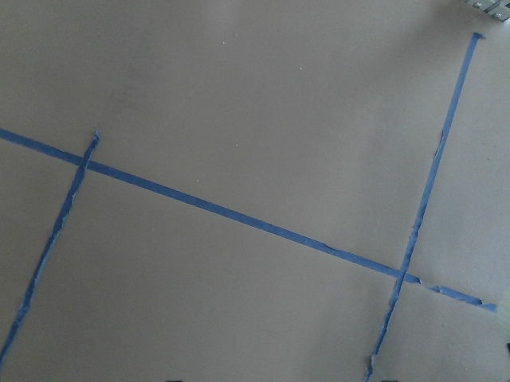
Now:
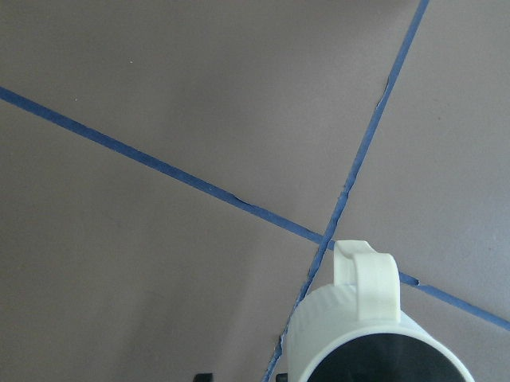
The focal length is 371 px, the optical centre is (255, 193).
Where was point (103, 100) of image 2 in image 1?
[217, 178]
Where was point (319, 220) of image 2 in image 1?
[395, 257]
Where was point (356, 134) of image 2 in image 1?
[420, 182]
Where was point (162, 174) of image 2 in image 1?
[267, 233]
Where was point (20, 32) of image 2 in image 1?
[150, 131]
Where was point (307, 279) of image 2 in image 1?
[389, 308]
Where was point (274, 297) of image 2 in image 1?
[364, 325]
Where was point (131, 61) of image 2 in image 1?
[235, 144]
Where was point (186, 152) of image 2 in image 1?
[284, 213]
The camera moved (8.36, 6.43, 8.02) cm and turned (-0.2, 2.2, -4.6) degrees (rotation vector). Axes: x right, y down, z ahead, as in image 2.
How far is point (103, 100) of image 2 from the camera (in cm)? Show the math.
Same point in image 1: (217, 178)
Lens distortion: small
Corrected for the turn = (217, 178) rotated by (0.2, -2.2, 4.6) degrees = (204, 173)
Disparity in x = 204 - 103 = 101 px
Pixels from centre = 204 - 255 = -51 px
Depth = (focal length · move right - pixels from centre · move ahead) / disparity = (371 · 8.36 - (-51) · 8.02) / 101 = (3101.56 - (-409.02)) / 101 = 3510.58 / 101 = 34.8 cm
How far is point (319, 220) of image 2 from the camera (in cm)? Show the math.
Same point in image 1: (395, 257)
Lens distortion: small
Corrected for the turn = (395, 257) rotated by (0.2, -2.2, 4.6) degrees = (373, 265)
Disparity in x = 373 - 319 = 54 px
Pixels from centre = 373 - 255 = 118 px
Depth = (focal length · move right - pixels from centre · move ahead) / disparity = (371 · 8.36 - 118 · 8.02) / 54 = (3101.56 - 946.36) / 54 = 2155.2 / 54 = 39.9 cm
